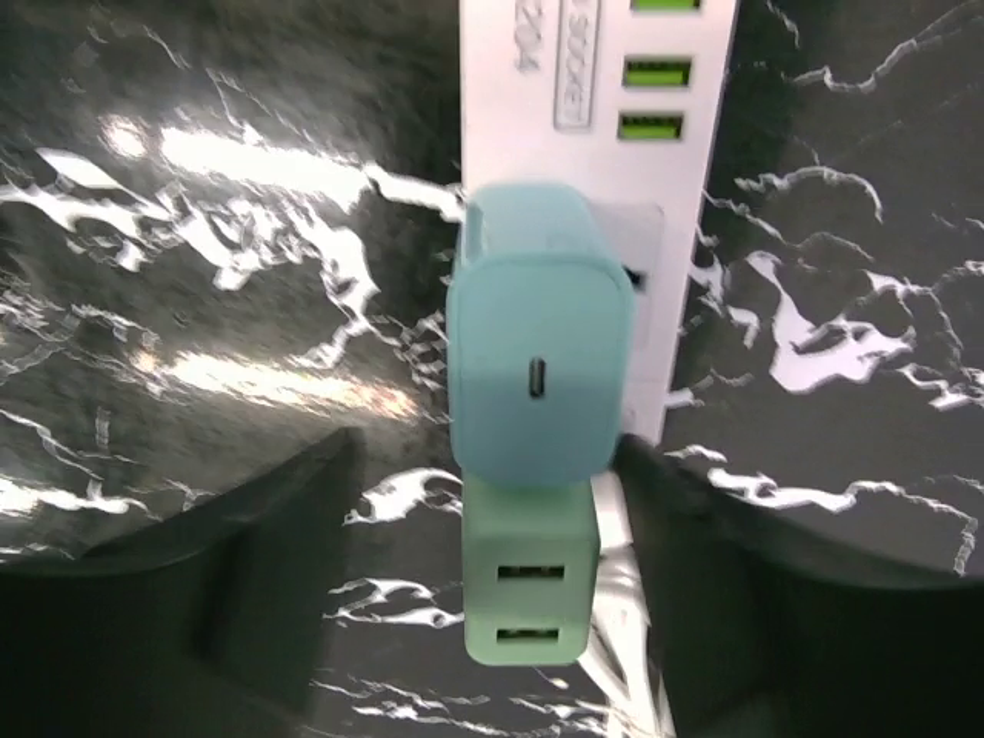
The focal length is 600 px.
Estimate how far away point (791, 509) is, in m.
0.205
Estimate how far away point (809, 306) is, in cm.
16.7
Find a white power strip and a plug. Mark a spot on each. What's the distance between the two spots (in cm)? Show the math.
White power strip: at (548, 96), depth ≈ 11.2 cm
Plug: at (531, 545), depth ≈ 11.7 cm
Gap in the image plane ≈ 8.5 cm
Depth gap = 11.7 - 11.2 = 0.5 cm
Distance = √(gap in the image plane² + depth gap²) = √(8.5² + 0.5²) = 8.5 cm
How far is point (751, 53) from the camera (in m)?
0.135
